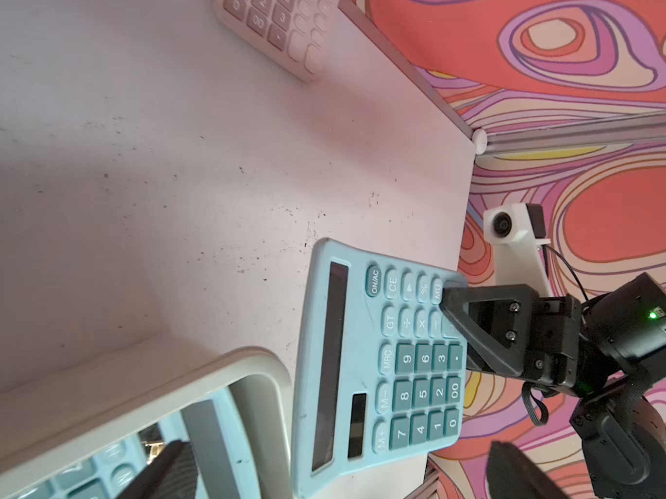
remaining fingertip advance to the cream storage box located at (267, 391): 8.9 centimeters
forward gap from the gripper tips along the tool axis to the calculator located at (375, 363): 9.3 centimeters
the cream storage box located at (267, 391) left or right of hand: Left
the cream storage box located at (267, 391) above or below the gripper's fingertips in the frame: Above
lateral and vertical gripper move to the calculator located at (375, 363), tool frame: 1.0 centimeters to the right, then 4.5 centimeters down
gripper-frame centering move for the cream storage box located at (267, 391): 5.7 centimeters to the left, then 6.3 centimeters down
